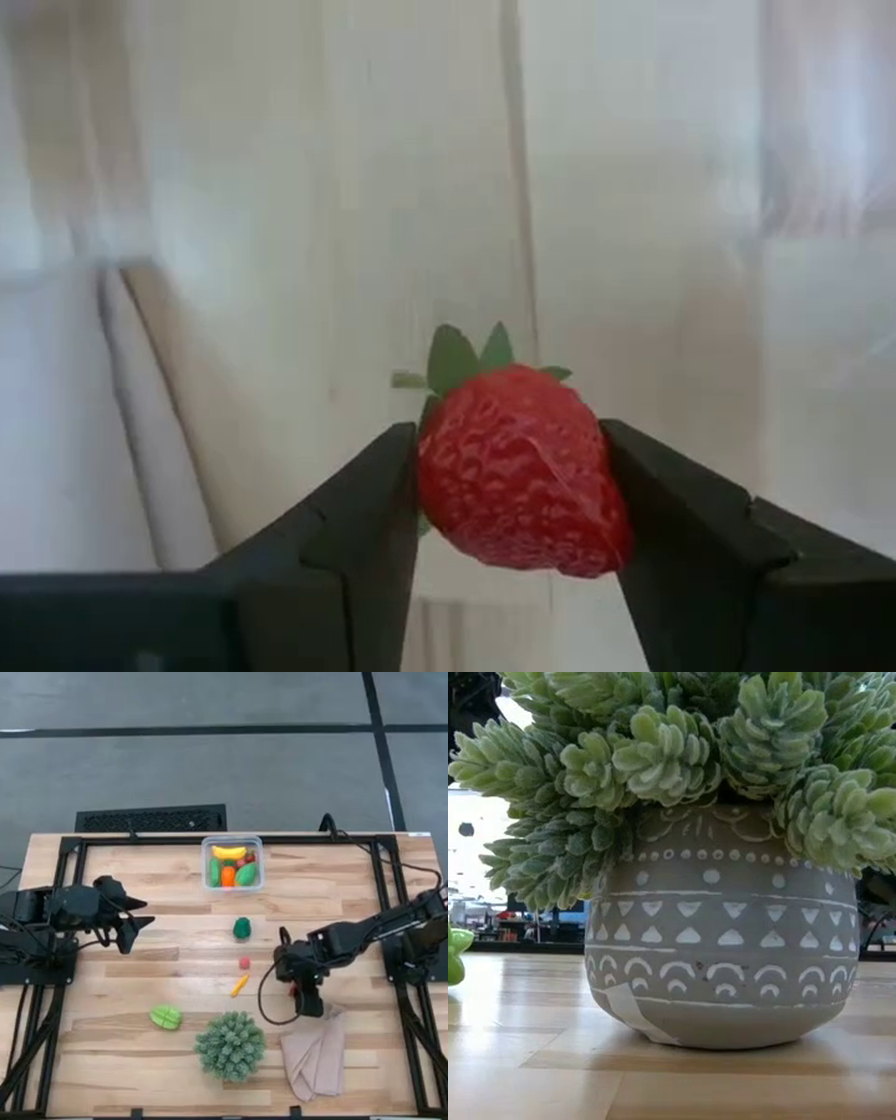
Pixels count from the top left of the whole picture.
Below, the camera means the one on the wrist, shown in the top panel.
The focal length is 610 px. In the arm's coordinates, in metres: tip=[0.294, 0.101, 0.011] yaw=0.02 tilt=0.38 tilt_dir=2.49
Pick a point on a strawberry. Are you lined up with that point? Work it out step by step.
Strawberry: at (518, 469)
Where the gripper would land: (510, 443)
Gap right in the picture ≈ 0.006 m
Gap up in the picture ≈ 0.003 m
Picture right, in the arm's axes = (cos(yaw), sin(yaw)) = (cos(0.02), sin(0.02)) = (1.000, 0.020)
Picture up, in the arm's axes = (-sin(yaw), cos(yaw)) = (-0.020, 1.000)
Move = gap right × picture right + gap up × picture up = 0.006 × (1.000, 0.020) + 0.003 × (-0.020, 1.000) = (0.006, 0.003) m
New position = tip + move = (0.294, 0.101) + (0.006, 0.003) = (0.300, 0.104) m
Length of the move = √(0.006² + 0.003²) = 0.007 m
Lined up (within 0.02 m)? 0.007 < 0.02, so yes
